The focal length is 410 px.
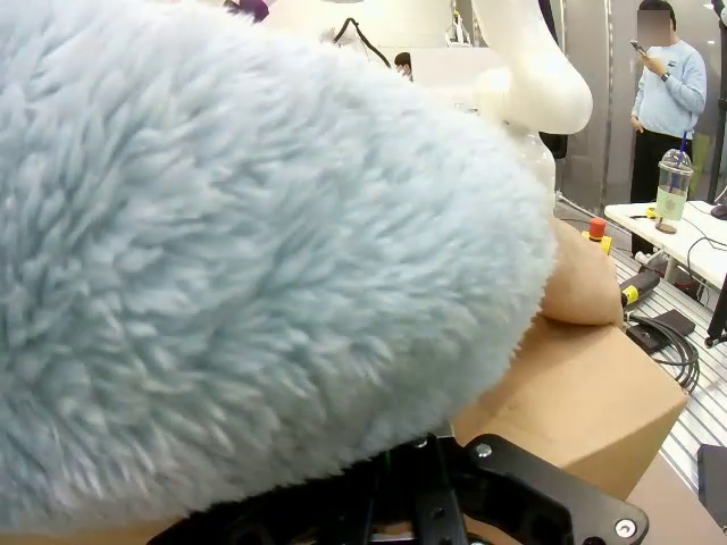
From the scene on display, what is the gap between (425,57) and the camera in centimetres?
205.5

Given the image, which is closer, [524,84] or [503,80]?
[524,84]

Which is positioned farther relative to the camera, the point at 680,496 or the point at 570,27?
the point at 570,27

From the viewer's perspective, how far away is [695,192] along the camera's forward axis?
71.65 inches

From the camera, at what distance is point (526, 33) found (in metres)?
0.490

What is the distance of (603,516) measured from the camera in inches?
2.58

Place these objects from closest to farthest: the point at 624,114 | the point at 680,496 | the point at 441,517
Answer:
the point at 441,517, the point at 680,496, the point at 624,114

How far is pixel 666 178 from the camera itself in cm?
72.9

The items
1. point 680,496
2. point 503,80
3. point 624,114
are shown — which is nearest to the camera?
point 680,496

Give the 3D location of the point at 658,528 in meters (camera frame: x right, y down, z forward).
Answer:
(0.185, 0.156, 0.171)

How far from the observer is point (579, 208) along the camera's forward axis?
3434mm

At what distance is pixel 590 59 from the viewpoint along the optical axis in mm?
2679

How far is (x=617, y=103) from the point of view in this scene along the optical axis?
258.5 centimetres

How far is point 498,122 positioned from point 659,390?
1.964 ft

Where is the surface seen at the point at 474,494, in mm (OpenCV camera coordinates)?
(28, 54, 89)

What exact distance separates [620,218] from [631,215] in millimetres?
51

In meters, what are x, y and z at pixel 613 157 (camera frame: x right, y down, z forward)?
(2.065, -0.982, 2.824)

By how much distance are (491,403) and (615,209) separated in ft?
3.237

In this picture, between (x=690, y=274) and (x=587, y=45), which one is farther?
(x=587, y=45)

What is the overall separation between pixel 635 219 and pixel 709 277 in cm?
28.5

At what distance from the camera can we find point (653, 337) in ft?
1.755

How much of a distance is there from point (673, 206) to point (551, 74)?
0.499 metres

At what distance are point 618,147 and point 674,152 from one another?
8.341ft
